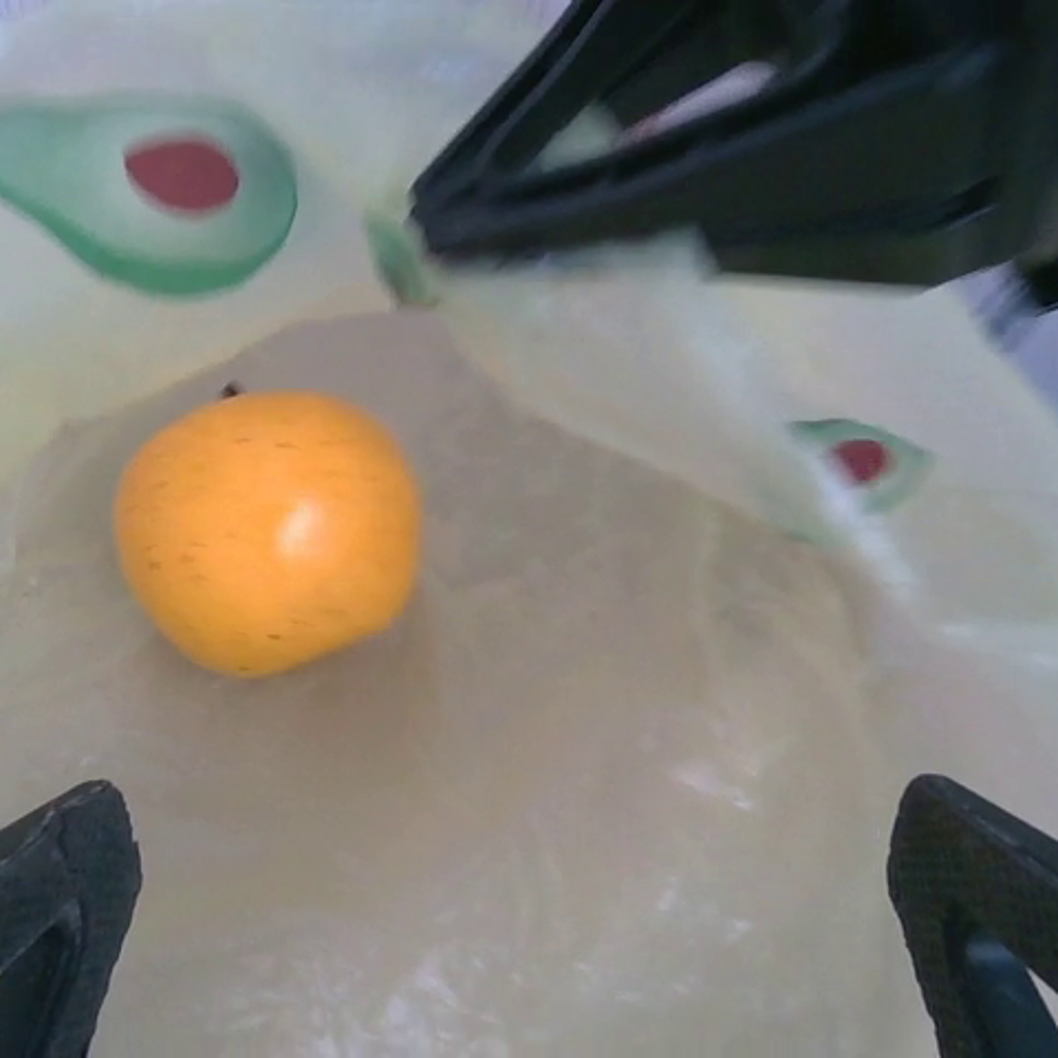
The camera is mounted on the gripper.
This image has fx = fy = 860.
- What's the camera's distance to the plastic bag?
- about 30.7 centimeters
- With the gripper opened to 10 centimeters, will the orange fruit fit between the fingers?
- yes
